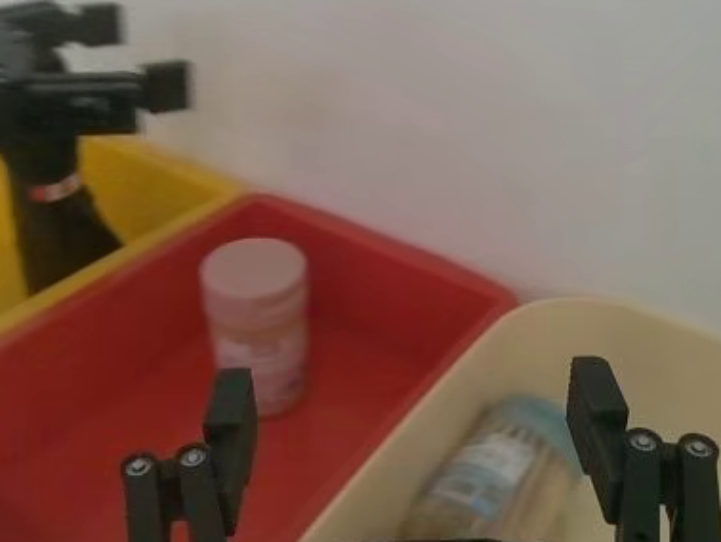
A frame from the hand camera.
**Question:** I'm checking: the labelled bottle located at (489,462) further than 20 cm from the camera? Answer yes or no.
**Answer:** yes

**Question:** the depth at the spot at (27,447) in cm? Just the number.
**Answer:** 36

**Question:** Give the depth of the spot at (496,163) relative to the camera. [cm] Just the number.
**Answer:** 36

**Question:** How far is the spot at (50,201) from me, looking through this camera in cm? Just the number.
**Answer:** 41

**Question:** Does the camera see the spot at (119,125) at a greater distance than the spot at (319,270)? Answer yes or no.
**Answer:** no

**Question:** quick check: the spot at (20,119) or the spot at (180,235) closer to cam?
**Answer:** spot at (20,119)

